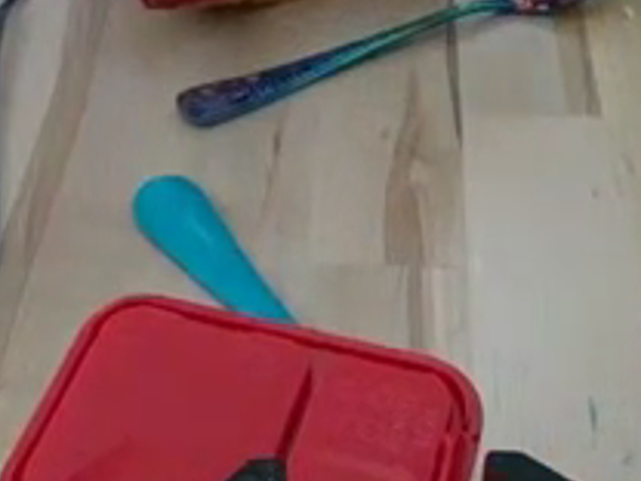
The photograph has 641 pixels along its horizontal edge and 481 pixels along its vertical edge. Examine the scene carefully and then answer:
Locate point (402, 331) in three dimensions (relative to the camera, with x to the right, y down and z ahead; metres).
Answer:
(0.021, 0.024, 0.258)

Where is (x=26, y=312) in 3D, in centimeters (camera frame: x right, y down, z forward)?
(-7.9, 2.0, 26.5)

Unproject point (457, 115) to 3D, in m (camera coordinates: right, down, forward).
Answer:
(0.042, -0.038, 0.316)

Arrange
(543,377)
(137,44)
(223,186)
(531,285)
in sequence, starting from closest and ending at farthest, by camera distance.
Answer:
(543,377) → (531,285) → (223,186) → (137,44)

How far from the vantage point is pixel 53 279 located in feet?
0.894

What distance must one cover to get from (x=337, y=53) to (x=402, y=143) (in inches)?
1.80

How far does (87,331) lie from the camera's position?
157 mm

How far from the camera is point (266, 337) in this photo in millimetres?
155

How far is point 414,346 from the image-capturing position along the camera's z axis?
254mm

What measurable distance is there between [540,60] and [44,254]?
0.171 metres

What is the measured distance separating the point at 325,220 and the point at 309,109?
0.161 feet

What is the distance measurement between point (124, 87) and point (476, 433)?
21.6 cm

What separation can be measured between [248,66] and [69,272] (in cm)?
10.1

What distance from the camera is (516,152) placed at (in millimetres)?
304

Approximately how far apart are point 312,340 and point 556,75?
201 millimetres

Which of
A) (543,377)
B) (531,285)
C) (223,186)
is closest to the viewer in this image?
(543,377)

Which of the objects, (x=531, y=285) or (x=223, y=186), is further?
(x=223, y=186)

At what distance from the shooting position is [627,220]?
28.4 centimetres

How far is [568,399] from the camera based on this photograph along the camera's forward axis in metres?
0.243

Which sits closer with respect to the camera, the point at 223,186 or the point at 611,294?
the point at 611,294

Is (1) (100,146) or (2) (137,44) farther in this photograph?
(2) (137,44)

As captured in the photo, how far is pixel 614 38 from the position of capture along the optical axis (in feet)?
1.119

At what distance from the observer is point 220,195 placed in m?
0.293
